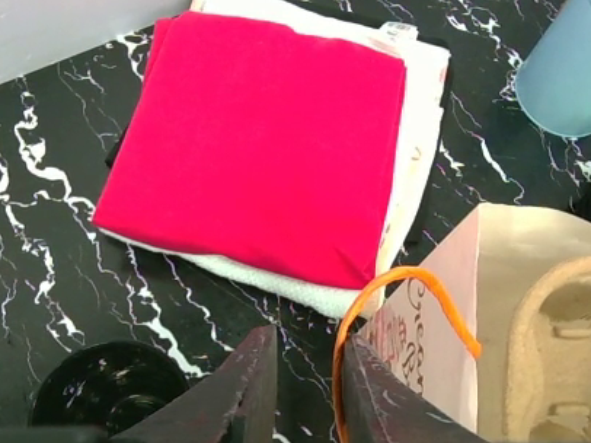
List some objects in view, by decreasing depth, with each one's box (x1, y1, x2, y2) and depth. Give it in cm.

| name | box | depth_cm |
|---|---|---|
| red cloth | [93, 12, 405, 289] | 46.8 |
| black plastic bowl | [29, 341, 188, 436] | 37.5 |

